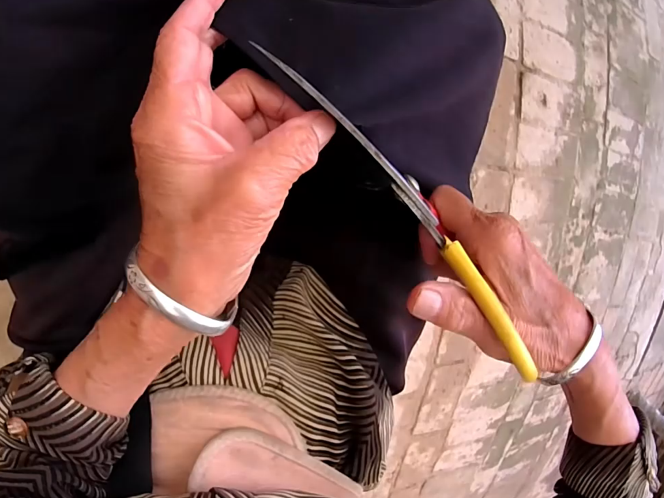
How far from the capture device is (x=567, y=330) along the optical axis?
20.2cm

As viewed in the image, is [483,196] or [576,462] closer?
[576,462]

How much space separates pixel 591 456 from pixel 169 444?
0.998ft

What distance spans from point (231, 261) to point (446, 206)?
13.2 cm

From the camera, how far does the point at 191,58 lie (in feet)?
0.498

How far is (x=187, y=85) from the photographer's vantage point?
0.491 ft

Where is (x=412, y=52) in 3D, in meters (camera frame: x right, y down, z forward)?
(0.046, -0.103, 0.201)

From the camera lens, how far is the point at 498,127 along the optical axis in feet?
2.725

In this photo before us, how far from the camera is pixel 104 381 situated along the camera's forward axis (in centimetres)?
17.3

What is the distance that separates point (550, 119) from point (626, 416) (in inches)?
32.59

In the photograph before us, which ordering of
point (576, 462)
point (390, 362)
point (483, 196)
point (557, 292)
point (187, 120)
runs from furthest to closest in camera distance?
point (483, 196) > point (390, 362) > point (576, 462) > point (557, 292) > point (187, 120)

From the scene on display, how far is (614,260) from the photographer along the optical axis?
3.713 ft

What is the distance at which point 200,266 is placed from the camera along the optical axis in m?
0.154

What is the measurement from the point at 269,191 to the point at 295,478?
8.27 inches

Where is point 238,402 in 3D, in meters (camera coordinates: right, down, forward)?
(-0.061, 0.102, 0.263)

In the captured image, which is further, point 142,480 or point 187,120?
point 142,480

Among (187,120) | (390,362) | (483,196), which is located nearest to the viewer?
(187,120)

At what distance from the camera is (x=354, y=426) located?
303 millimetres

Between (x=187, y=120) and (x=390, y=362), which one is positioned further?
(x=390, y=362)

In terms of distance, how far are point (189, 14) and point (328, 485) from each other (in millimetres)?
315

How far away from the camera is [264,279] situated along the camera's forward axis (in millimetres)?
353

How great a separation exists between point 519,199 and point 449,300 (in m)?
0.826

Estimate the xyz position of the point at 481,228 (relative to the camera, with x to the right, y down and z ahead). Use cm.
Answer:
(8.1, -1.3, 21.7)
